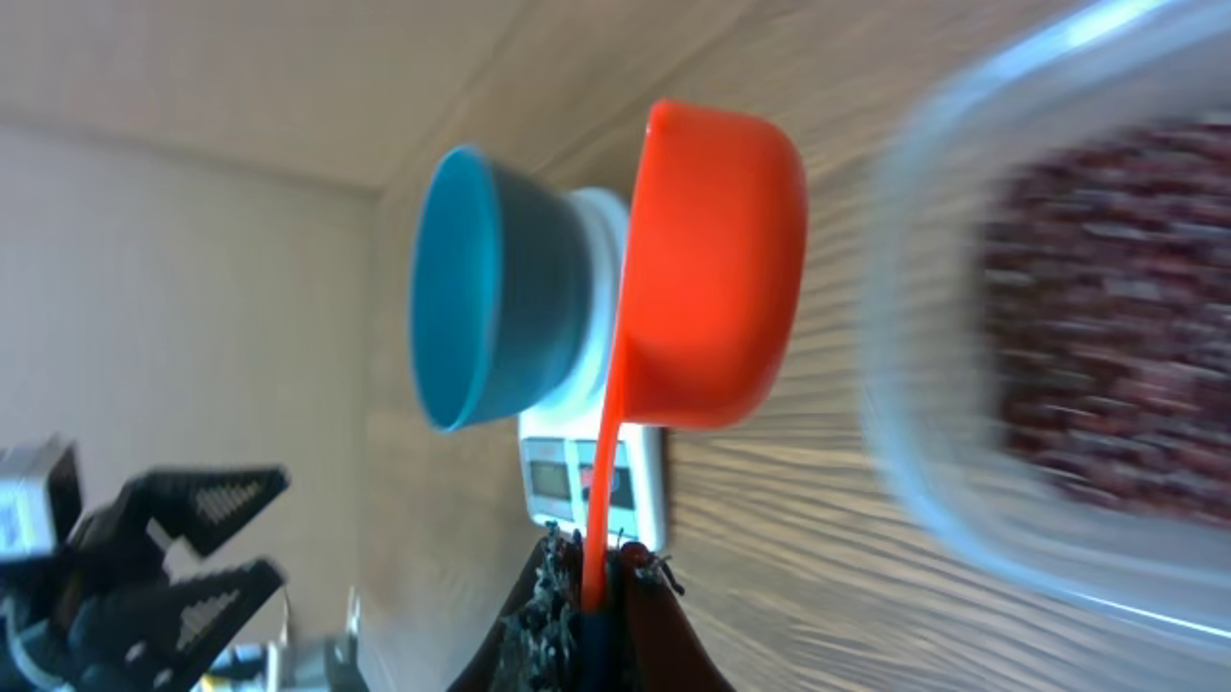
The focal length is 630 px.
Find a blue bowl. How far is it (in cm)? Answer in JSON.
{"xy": [502, 270], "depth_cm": 29.9}
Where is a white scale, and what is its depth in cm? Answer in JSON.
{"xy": [558, 423], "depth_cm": 41.1}
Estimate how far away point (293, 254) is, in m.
0.99
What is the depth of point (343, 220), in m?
1.03
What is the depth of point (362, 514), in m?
1.03
